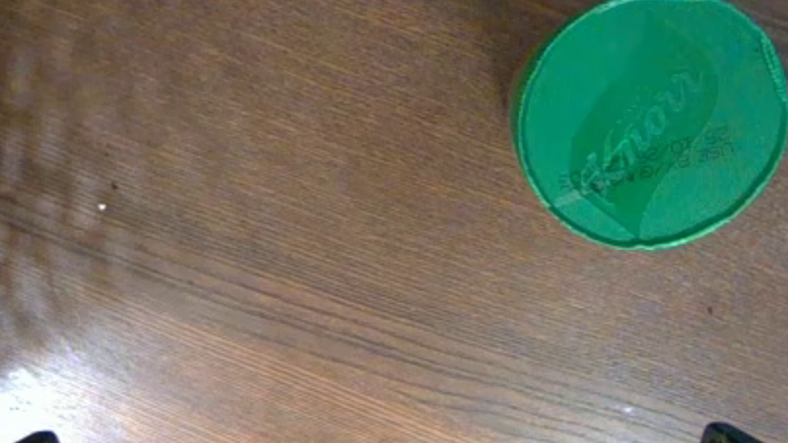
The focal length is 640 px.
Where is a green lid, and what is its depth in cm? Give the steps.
Location: (650, 114)
Opposite edges: (599, 9), (709, 231)
Apparent size = sqrt((709 - 599)**2 + (231 - 9)**2) = 248 px
True size ~ 6.3 cm
Depth = focal length * true size / apparent size = 640 * 6.3 / 248 = 16.3 cm
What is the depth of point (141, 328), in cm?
29.7
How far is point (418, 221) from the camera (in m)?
0.262
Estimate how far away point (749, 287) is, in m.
0.247
